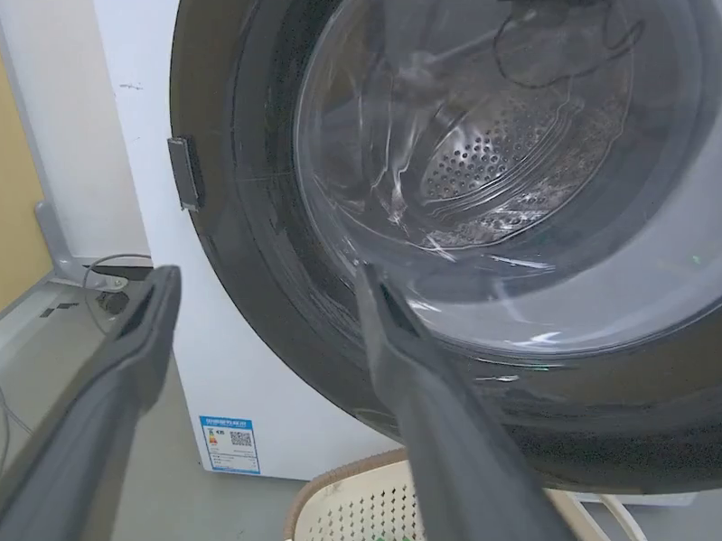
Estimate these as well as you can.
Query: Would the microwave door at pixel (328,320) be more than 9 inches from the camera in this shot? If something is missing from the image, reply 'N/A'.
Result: N/A
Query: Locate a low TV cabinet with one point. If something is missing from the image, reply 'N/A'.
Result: N/A
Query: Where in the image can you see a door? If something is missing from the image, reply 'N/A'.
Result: (246,254)
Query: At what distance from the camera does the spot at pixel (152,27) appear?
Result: 12.4 inches
